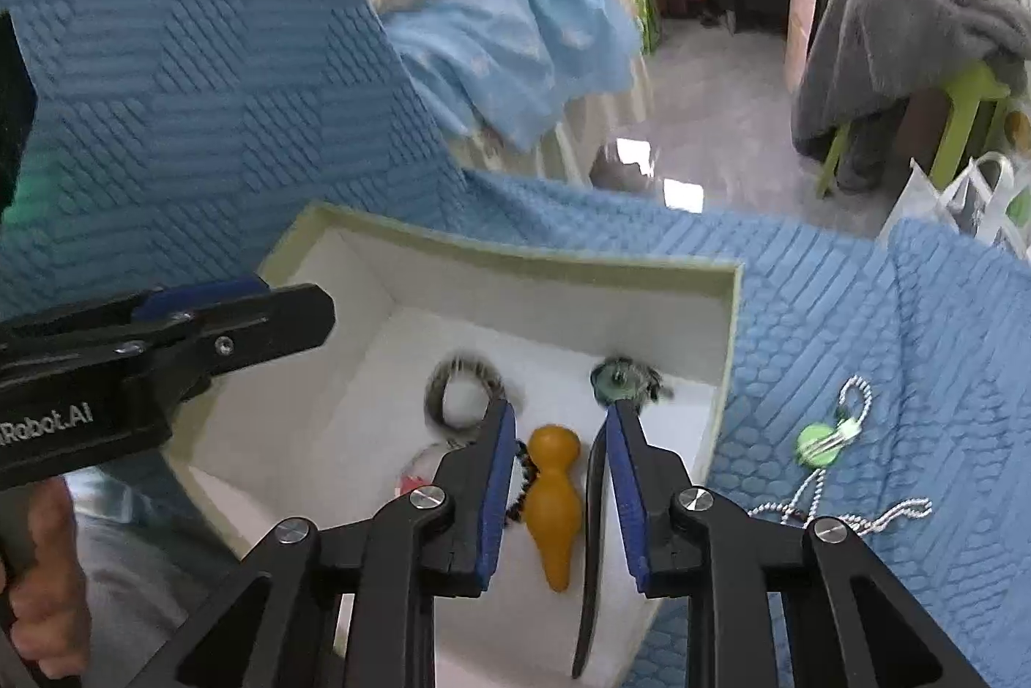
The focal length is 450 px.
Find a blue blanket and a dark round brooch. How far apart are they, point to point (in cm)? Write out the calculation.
Blue blanket: pixel (515, 28), depth ≈ 41.3 cm
Dark round brooch: pixel (617, 384), depth ≈ 24.0 cm
Offset across the image ≈ 33.7 cm
Depth offset = 41.3 − 24.0 = 17.3 cm
Distance = √(offset across the image² + depth offset²) = √(33.7² + 17.3²) = 37.9 cm
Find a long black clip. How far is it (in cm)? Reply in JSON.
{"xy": [588, 571], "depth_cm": 19.5}
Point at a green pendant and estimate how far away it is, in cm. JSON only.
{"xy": [822, 442], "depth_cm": 19.4}
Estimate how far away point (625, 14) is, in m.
0.560
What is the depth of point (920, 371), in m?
0.204
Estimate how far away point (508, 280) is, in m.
0.210
